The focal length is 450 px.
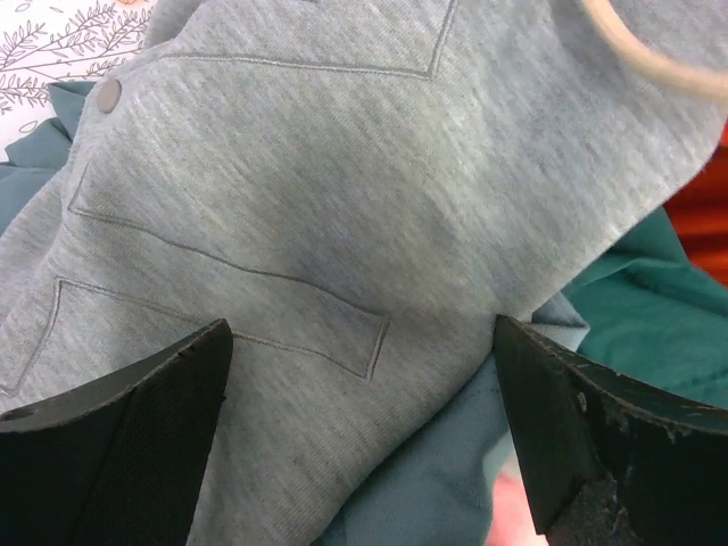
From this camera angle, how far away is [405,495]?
0.130 meters

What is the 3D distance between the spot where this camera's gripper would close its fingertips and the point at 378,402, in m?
0.024

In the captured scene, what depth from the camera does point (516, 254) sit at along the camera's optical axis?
5.26 inches

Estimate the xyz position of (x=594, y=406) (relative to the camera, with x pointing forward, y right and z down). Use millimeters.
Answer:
(77, 39, 23)

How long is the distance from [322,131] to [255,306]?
0.058 m

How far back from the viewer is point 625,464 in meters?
0.066

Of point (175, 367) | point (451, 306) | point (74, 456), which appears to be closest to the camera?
point (74, 456)

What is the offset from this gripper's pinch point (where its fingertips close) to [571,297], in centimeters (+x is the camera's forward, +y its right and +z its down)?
(5.7, 9.5, -0.9)

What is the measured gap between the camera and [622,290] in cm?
20.3

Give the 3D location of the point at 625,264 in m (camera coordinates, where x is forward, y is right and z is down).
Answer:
(0.207, 0.119, -0.005)

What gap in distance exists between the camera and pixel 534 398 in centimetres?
10.7

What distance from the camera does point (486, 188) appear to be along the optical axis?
0.132 metres

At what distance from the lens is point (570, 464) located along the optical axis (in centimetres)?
8.6

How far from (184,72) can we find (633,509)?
0.509 feet

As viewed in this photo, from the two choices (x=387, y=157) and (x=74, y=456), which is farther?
(x=387, y=157)

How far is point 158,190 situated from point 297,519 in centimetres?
10.6

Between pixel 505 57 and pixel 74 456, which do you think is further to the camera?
pixel 505 57

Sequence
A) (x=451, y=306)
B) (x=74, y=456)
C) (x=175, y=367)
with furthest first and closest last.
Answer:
(x=451, y=306) > (x=175, y=367) > (x=74, y=456)

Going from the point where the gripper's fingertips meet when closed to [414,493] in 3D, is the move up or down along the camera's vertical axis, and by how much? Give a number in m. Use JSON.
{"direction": "down", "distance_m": 0.044}

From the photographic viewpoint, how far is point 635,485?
63 millimetres

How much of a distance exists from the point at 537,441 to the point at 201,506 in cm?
9.7

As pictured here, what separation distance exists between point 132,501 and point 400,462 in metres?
0.073

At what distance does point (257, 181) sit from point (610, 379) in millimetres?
108

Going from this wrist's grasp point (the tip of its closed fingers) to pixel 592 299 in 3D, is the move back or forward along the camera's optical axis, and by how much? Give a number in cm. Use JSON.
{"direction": "forward", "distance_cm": 5.5}

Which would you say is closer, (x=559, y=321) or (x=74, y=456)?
(x=74, y=456)

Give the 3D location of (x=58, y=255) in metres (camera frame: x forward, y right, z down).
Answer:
(0.144, -0.102, -0.006)

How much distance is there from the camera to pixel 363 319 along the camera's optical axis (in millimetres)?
140
